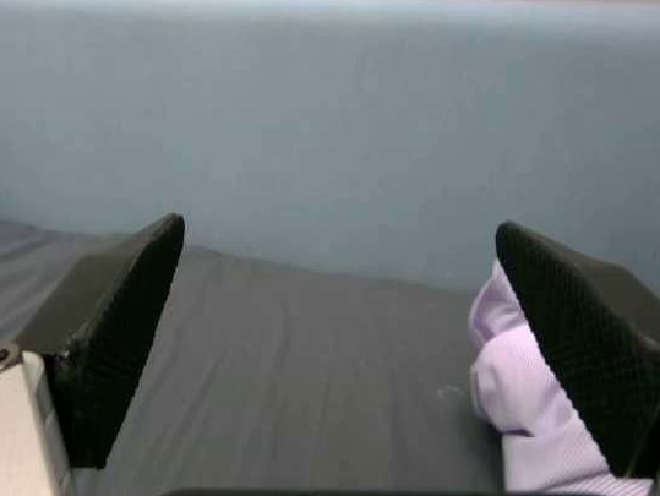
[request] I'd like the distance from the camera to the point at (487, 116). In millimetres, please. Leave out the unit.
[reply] 497
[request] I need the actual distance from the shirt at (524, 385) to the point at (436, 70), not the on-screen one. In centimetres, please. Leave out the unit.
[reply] 30.0
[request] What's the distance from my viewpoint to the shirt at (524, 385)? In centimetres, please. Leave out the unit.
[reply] 32.5
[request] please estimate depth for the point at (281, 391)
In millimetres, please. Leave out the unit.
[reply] 408
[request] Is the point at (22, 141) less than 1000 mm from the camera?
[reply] Yes
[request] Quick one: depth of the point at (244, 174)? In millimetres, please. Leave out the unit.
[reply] 574
